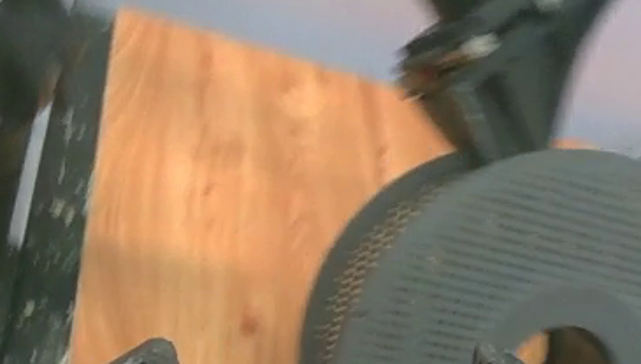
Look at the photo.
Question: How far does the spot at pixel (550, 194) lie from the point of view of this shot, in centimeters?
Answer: roughly 28.7 centimeters

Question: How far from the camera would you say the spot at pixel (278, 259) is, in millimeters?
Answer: roughly 572 millimeters

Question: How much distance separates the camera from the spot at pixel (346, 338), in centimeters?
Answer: roughly 27.8 centimeters

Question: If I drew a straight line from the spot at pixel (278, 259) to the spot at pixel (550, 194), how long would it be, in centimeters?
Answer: roughly 31.4 centimeters

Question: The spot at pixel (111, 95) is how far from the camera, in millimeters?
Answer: roughly 633 millimeters

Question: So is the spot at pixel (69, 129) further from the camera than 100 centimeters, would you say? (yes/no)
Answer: no

